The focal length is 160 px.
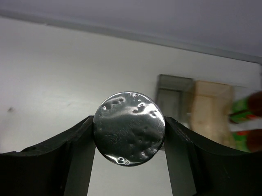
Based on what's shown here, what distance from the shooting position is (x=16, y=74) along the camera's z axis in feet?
1.36

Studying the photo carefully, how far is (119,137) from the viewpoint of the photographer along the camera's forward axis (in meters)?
0.12

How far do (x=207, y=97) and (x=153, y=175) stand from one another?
9.05 inches

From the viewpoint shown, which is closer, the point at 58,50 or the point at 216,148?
the point at 216,148

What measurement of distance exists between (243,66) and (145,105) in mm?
442

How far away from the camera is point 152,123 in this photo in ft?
0.39

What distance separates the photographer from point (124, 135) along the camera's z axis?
0.394ft

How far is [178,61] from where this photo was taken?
435mm

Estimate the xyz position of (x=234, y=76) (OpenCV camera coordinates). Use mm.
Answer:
(279, -56, 426)

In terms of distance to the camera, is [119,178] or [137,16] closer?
[119,178]

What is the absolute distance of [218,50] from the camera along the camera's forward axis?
0.46 meters

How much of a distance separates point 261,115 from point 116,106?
31.5 cm

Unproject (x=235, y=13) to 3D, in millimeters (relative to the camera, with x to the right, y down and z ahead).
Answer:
(233, -186, 351)

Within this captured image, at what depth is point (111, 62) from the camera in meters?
0.43

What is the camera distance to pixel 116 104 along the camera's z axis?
125 millimetres

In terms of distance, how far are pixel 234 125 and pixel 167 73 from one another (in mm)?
205

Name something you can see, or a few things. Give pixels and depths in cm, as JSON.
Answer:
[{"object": "compartment tray", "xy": [209, 110], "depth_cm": 39.5}, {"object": "silver-lidded jar", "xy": [129, 128], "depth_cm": 12.0}]

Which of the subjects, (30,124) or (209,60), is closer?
(30,124)
